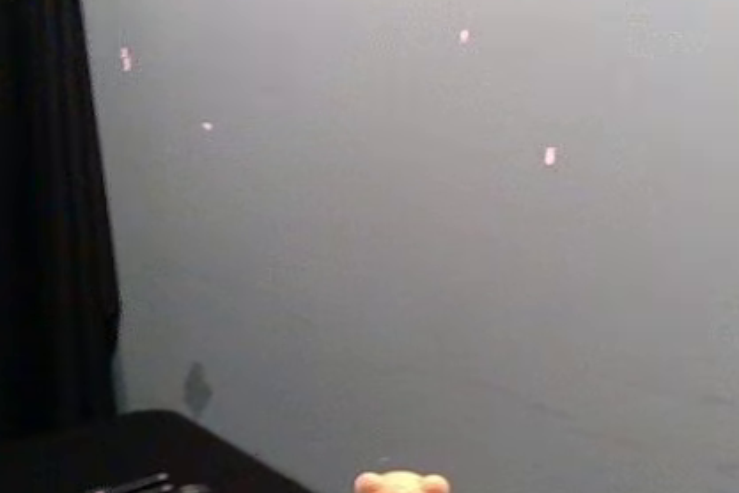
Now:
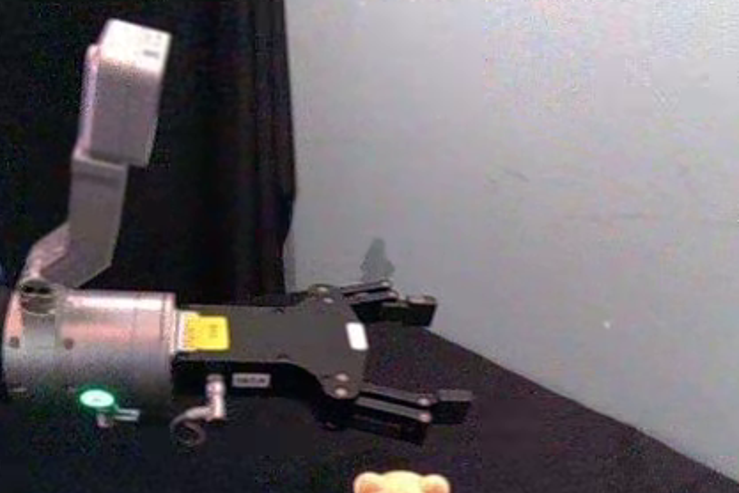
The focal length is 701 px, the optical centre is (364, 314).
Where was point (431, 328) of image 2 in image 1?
[249, 451]
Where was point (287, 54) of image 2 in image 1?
[105, 181]
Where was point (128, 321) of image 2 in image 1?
out of view
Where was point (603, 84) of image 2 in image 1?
[370, 253]
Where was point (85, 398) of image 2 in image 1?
out of view
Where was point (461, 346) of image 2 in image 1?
[275, 470]
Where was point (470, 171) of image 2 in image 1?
[271, 312]
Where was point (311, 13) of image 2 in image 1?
[124, 147]
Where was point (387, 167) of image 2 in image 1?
[200, 299]
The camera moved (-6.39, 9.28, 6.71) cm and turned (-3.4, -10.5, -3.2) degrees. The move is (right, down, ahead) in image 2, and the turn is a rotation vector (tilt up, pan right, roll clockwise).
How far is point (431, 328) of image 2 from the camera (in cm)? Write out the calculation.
Match in image 1: (249, 451)
Lens distortion: small
Corrected for the turn = (249, 451) rotated by (3.4, 10.5, 3.2) degrees = (373, 404)
Disparity in y = 404 - 328 = 76 px
Pixels from centre = 404 - 314 = 90 px
Depth = (focal length · move down - pixels from centre · move ahead) / disparity = (701 · 9.28 - 90 · 6.71) / 76 = (6505.28 - 603.9) / 76 = 5901.38 / 76 = 77.6 cm
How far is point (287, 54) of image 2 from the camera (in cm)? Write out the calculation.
Match in image 1: (105, 181)
Lens distortion: small
Corrected for the turn = (105, 181) rotated by (3.4, 10.5, 3.2) degrees = (249, 134)
Disparity in y = 134 - 54 = 80 px
Pixels from centre = 134 - 314 = -180 px
Depth = (focal length · move down - pixels from centre · move ahead) / disparity = (701 · 9.28 - (-180) · 6.71) / 80 = (6505.28 - (-1207.8)) / 80 = 7713.08 / 80 = 96.4 cm
